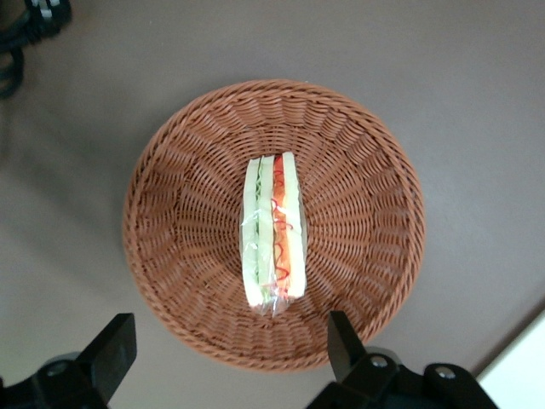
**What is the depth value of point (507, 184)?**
36.6 cm

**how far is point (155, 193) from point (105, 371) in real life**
23.3 cm

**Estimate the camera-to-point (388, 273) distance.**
34.4 cm

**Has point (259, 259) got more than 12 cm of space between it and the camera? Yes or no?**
yes

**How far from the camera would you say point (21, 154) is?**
36.2 cm

